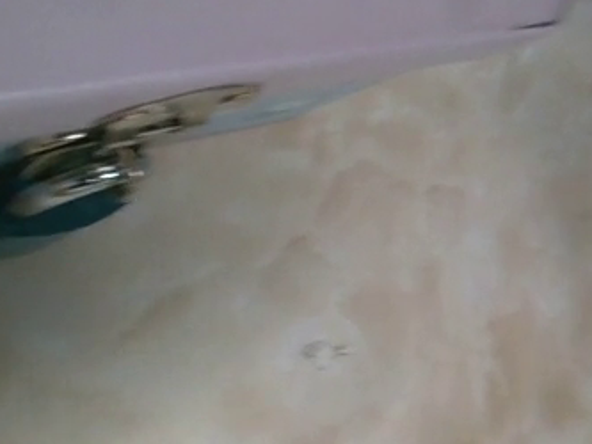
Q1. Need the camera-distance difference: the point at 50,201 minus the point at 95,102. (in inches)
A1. Around 1.2 in deeper.

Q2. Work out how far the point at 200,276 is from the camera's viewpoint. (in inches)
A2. That's 6.2 in.

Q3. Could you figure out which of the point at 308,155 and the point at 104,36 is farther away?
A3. The point at 308,155 is the farther one.

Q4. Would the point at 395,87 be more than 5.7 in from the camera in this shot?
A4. Yes

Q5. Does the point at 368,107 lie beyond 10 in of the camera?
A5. No

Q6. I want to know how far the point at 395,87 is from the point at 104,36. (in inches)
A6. Just about 6.0 in.

